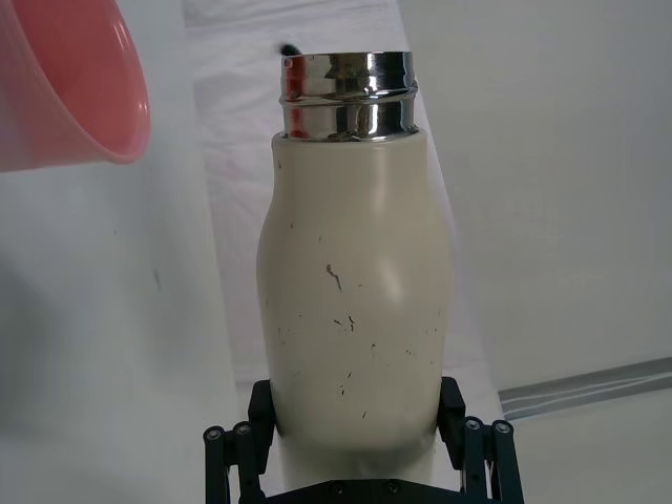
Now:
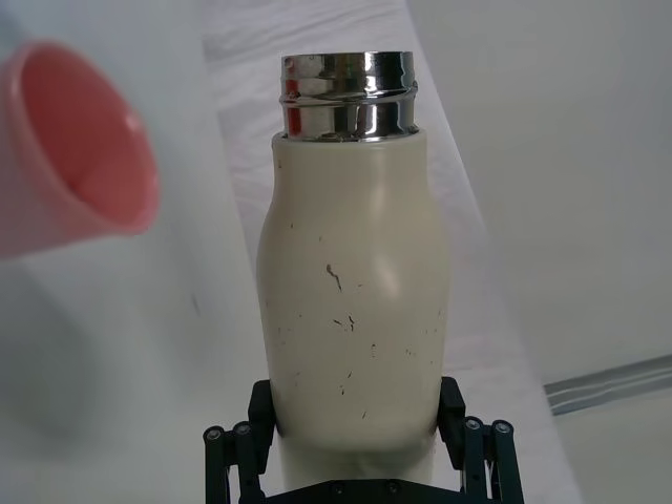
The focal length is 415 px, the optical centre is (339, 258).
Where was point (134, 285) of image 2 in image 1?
[93, 245]
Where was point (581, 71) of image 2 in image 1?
[554, 92]
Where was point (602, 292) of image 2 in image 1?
[555, 305]
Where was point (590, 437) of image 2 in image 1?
[533, 444]
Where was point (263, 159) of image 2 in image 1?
[236, 136]
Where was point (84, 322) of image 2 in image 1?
[32, 278]
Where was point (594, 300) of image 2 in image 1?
[547, 313]
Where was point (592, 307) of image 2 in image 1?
[545, 318]
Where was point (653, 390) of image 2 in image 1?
[592, 401]
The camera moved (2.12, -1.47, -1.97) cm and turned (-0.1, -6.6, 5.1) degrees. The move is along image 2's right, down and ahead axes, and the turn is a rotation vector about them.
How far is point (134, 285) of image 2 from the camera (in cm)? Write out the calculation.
In image 1: (93, 245)
Lens distortion: small
Without the rotation = (93, 245) rotated by (0.1, 6.6, -5.1) degrees = (153, 264)
Shift in y = 264 - 285 = -21 px
Pixels from centre = 264 - 258 = 6 px
Depth = (focal length * move down - pixels from centre * move ahead) / shift = (415 * (-1.47) - 6 * (-1.97)) / (-21) = (-610.05 - (-11.82)) / (-21) = -598.23 / (-21) = 28.5 cm
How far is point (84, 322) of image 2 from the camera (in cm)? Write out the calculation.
In image 1: (32, 278)
Lens distortion: small
Without the rotation = (32, 278) rotated by (0.1, 6.6, -5.1) degrees = (103, 299)
Shift in y = 299 - 322 = -23 px
Pixels from centre = 299 - 258 = 41 px
Depth = (focal length * move down - pixels from centre * move ahead) / shift = (415 * (-1.47) - 41 * (-1.97)) / (-23) = (-610.05 - (-80.77)) / (-23) = -529.28 / (-23) = 23.0 cm
